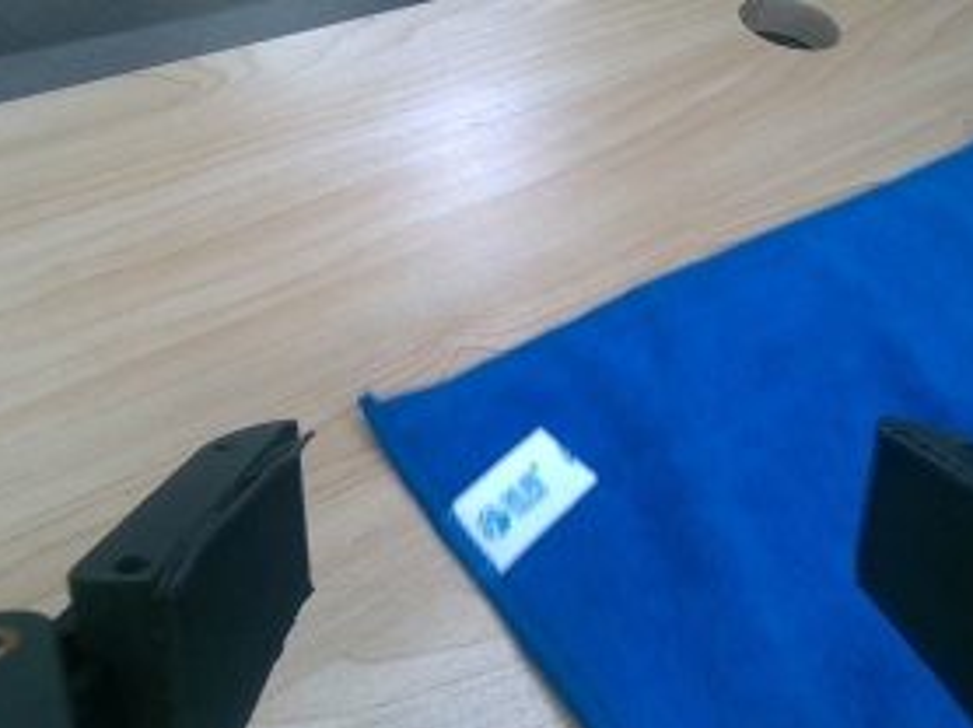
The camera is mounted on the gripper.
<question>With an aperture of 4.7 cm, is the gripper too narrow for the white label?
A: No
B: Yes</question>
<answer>A: No</answer>
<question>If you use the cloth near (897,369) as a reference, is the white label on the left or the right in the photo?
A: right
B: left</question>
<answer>B: left</answer>
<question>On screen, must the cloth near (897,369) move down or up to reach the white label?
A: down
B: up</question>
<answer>A: down</answer>
